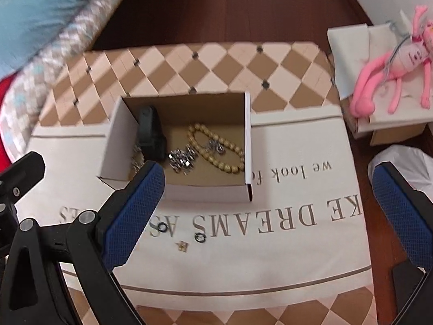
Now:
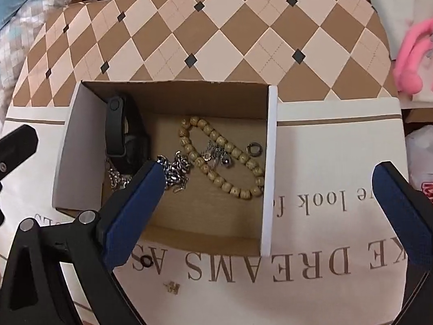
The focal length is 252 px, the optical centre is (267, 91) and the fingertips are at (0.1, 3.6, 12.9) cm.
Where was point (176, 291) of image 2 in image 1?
[185, 249]
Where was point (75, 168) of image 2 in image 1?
[116, 158]
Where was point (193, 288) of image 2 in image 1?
[198, 244]
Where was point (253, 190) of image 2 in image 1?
[240, 165]
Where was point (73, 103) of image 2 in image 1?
[115, 113]
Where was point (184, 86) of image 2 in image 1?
[194, 97]
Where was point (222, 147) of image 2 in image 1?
[217, 141]
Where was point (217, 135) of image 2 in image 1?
[213, 134]
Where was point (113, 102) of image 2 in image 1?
[145, 110]
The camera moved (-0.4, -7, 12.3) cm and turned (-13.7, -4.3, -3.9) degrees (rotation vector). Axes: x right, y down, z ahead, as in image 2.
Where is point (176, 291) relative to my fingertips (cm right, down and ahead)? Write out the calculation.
Match in image 1: (185, 249)
Lens distortion: too large to triangulate
Depth by eye ≈ 16.9 cm
Right of the camera ≈ -8.7 cm
Down from the camera ≈ 18.8 cm
From the fingertips = (right, down, depth) − fingertips = (-8.7, 18.8, 16.9) − (0.1, 3.6, 12.9) = (-8.8, 15.2, 4.0) cm
Between the fingers? no
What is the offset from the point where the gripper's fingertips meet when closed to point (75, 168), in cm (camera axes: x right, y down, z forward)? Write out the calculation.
Match in image 1: (116, 158)
Lens distortion: too large to triangulate
Depth by eye ≈ 16.8 cm
Right of the camera ≈ -17.3 cm
Down from the camera ≈ 6.9 cm
From the fingertips = (right, down, depth) − fingertips = (-17.3, 6.9, 16.8) − (0.1, 3.6, 12.9) = (-17.4, 3.3, 3.9) cm
Between the fingers? no
